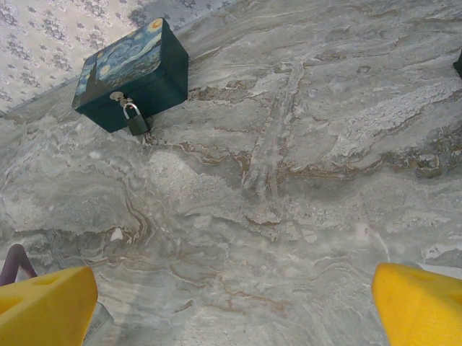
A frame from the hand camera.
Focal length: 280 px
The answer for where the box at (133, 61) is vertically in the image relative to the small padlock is up.
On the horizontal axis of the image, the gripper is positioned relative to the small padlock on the right.
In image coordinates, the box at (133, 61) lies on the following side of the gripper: left.
